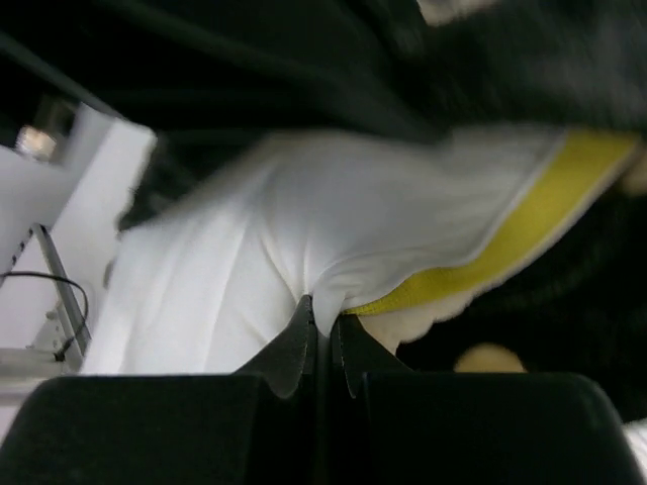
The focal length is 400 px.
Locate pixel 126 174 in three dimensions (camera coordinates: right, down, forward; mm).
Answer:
(-291, -104, 567)

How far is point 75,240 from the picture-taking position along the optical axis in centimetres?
59.5

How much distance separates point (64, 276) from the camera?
57.9cm

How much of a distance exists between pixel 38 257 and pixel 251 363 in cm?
71.9

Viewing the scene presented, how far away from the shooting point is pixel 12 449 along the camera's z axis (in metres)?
0.029

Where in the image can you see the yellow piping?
(526, 232)

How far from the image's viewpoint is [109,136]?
0.632m

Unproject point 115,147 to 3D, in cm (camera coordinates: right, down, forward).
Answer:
(-33.1, -15.4, 61.0)

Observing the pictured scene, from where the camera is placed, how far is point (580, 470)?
28mm

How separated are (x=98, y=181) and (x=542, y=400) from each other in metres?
0.698

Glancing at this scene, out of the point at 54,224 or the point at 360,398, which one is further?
the point at 54,224

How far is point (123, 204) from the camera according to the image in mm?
547

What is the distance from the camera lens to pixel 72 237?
0.602 metres

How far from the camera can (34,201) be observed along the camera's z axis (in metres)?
0.691

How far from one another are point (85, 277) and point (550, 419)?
0.628m

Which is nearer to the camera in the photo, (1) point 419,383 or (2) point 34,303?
(1) point 419,383

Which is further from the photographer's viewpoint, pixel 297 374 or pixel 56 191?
pixel 56 191
